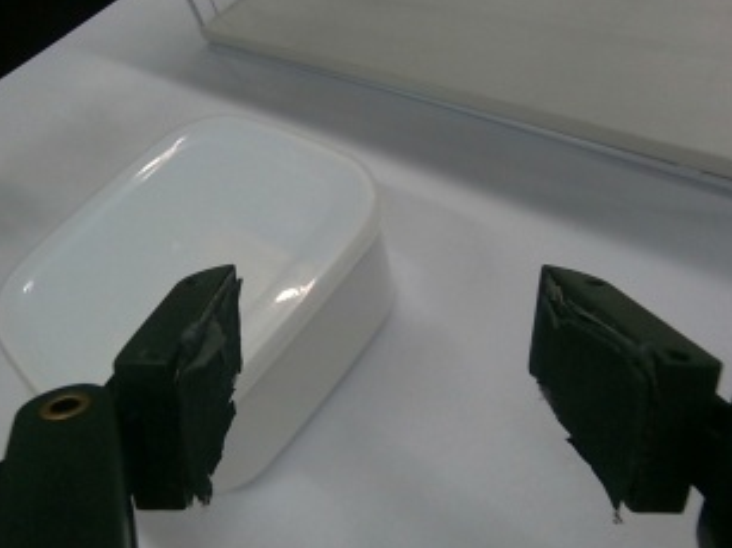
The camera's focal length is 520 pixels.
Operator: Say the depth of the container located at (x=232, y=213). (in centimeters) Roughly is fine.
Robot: About 18 centimeters.
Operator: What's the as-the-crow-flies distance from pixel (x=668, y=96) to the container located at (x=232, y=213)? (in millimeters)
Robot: Roughly 198 millimeters in a straight line.
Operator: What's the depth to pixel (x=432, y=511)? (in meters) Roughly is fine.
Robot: 0.17 meters, roughly.
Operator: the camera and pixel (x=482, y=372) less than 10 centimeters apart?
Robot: no
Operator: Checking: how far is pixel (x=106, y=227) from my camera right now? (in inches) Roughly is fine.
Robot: About 8 inches.
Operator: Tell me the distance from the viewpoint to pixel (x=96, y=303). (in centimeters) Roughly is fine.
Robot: Pixel (x=96, y=303) sits about 17 centimeters away.
